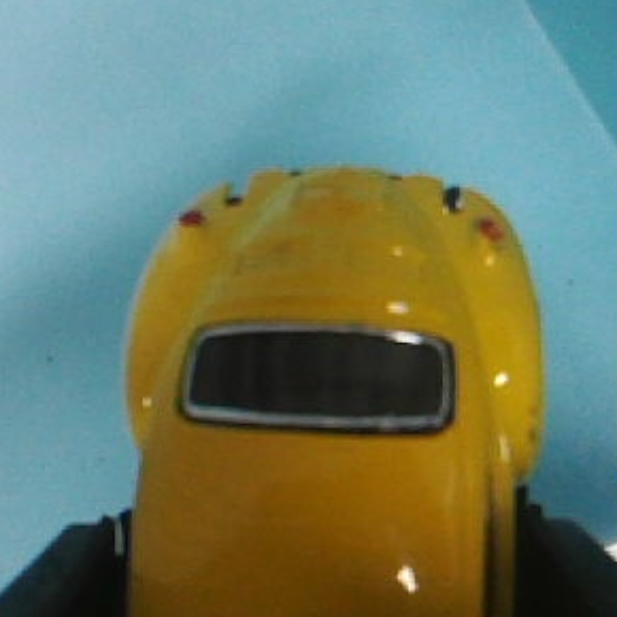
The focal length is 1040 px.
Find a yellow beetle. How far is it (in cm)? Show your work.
Location: (339, 367)
Opposite edges: (135, 537), (514, 540)
Size in pixels = √((514 - 135)² + (540 - 537)²) = 379 px
Real size ≈ 4.0 cm
Depth = focal length · real size / size in pixels = 1040 · 4.0 / 379 = 11.0 cm
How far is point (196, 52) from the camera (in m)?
0.195
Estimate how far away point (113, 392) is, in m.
0.198
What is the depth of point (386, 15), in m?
0.190
